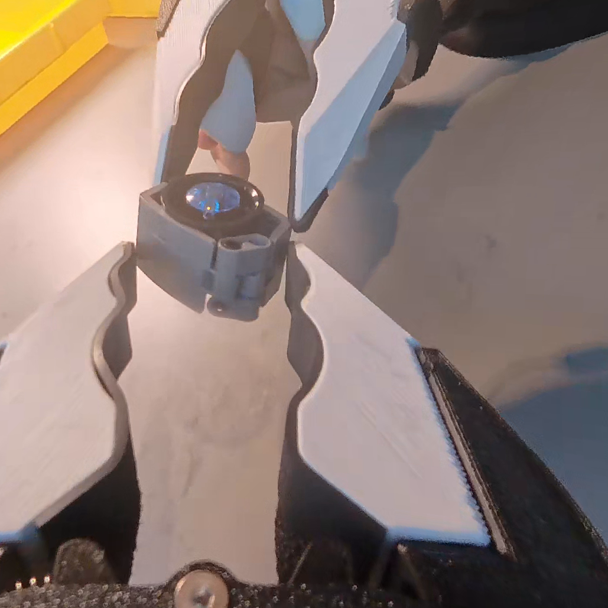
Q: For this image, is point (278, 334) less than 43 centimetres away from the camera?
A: yes
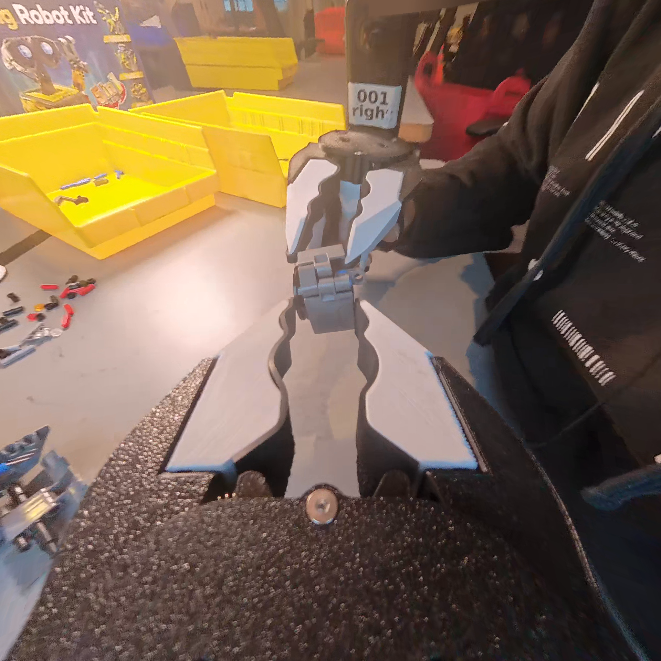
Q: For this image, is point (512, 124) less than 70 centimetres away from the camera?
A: yes
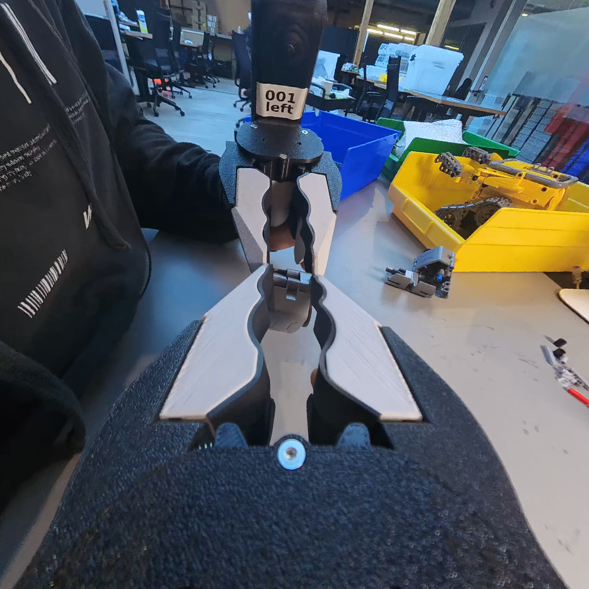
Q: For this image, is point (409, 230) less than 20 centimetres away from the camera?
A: no
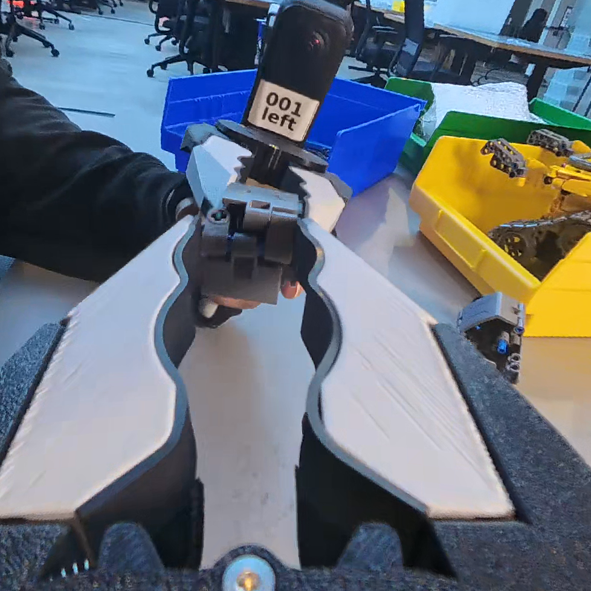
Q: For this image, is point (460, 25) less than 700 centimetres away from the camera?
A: yes
